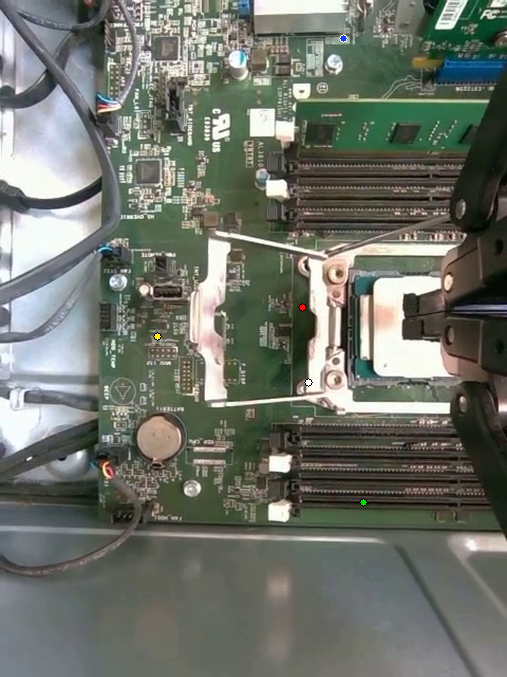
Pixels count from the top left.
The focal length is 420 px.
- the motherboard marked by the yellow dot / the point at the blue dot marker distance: 16.1 centimetres
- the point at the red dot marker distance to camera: 19.0 centimetres
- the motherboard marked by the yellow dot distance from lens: 19.3 centimetres
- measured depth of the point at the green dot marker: 18.7 centimetres
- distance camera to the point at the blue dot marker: 19.0 centimetres
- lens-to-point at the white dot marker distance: 18.4 centimetres
